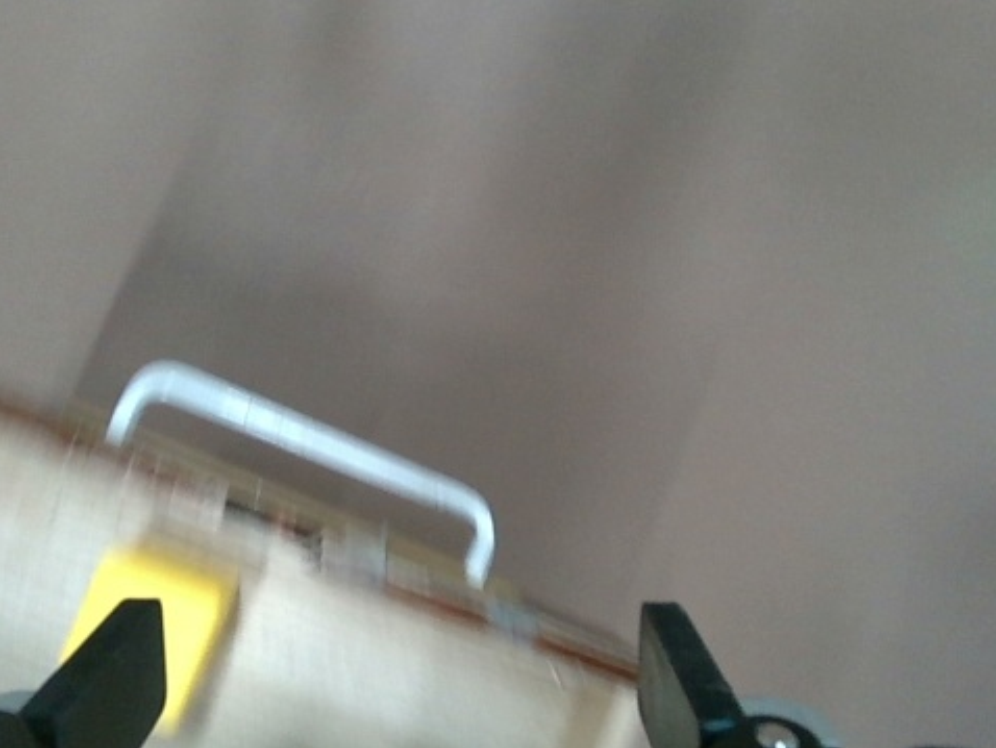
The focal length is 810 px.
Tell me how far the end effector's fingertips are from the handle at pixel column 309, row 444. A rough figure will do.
~33 cm
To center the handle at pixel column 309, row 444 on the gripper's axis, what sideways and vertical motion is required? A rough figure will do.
left: 8 cm, down: 3 cm
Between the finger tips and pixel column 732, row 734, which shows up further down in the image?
pixel column 732, row 734
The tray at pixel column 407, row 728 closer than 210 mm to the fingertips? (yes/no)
no
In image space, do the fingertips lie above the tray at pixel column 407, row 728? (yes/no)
yes
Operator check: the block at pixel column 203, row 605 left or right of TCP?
left
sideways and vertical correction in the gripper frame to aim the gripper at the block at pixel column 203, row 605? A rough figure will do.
left: 11 cm, down: 8 cm
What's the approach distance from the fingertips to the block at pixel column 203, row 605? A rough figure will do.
~21 cm
